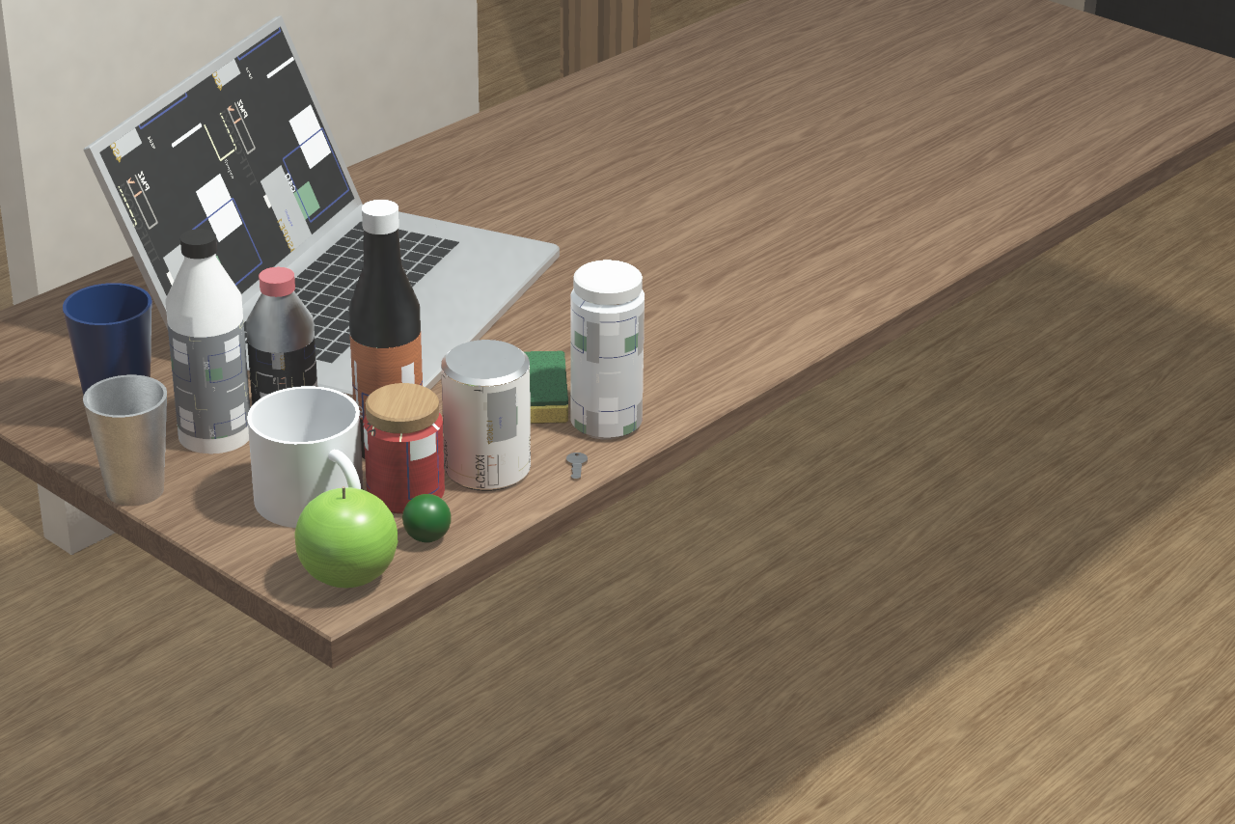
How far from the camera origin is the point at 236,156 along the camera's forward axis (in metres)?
2.341

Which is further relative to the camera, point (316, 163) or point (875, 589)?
point (875, 589)

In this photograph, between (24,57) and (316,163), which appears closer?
(316,163)

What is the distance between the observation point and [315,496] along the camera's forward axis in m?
2.002

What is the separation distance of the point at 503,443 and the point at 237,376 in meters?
0.241

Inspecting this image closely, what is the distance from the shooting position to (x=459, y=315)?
2.306m

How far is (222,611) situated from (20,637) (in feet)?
0.876

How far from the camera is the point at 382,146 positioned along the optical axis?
357.3 centimetres

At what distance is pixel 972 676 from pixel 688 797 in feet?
1.481

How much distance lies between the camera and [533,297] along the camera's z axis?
2.362 metres

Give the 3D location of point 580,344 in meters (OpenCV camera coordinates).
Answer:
(-0.032, -0.058, 2.096)

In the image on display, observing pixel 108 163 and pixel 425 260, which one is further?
pixel 425 260

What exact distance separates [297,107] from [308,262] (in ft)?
0.538

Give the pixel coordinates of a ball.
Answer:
[426, 518]

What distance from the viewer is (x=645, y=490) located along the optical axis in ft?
11.715

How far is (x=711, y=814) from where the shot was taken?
295.6cm

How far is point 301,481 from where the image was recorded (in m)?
1.993

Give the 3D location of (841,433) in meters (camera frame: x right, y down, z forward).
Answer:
(0.341, 0.033, 3.713)
